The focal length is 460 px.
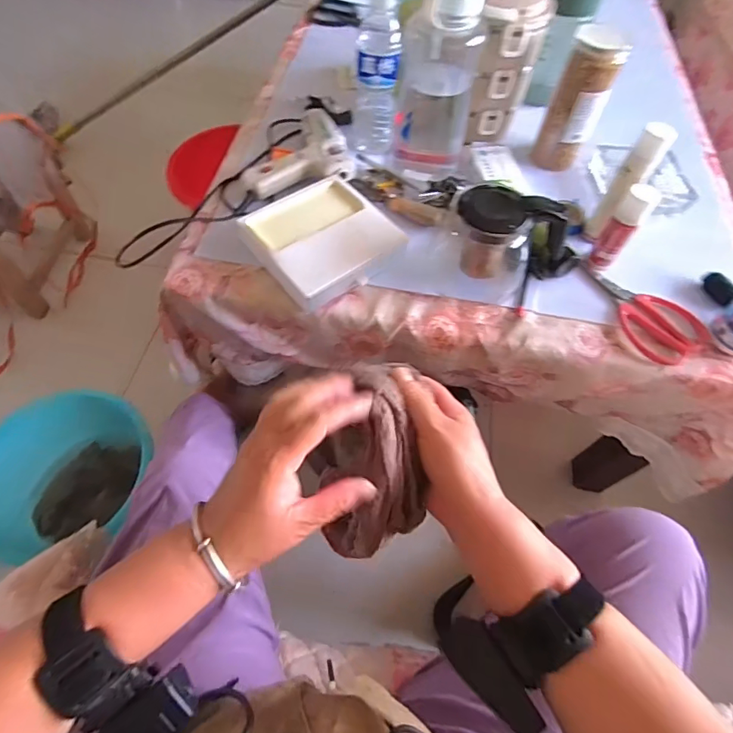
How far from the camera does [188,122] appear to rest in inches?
51.89

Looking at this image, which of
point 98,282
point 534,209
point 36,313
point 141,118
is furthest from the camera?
point 141,118

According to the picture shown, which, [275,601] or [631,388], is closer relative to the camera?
[631,388]

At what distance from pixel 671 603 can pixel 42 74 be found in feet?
7.312

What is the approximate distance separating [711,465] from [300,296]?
63.7 cm

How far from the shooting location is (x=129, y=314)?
1.267 metres

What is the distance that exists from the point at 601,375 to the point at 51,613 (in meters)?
0.580

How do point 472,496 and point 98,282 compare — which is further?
point 98,282

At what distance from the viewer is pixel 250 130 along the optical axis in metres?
0.740

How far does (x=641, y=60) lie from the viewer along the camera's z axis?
908 millimetres

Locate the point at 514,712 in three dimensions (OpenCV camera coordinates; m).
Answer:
(0.092, 0.216, 0.299)

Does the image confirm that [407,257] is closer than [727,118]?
Yes

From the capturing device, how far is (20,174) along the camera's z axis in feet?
3.017

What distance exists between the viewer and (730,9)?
119.7cm

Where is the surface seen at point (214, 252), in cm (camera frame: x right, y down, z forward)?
(-20.5, -15.5, 61.3)

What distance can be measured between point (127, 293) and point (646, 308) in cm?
121.6

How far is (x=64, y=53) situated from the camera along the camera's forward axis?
1622 millimetres

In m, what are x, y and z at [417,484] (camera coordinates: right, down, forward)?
(0.039, 0.089, 0.357)

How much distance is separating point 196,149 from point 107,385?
0.683 m

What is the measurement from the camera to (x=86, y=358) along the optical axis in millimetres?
1198

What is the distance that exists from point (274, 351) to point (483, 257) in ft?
0.994

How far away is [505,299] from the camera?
23.54 inches

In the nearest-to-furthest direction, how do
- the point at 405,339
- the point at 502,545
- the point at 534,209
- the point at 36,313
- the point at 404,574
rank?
the point at 502,545
the point at 534,209
the point at 405,339
the point at 404,574
the point at 36,313
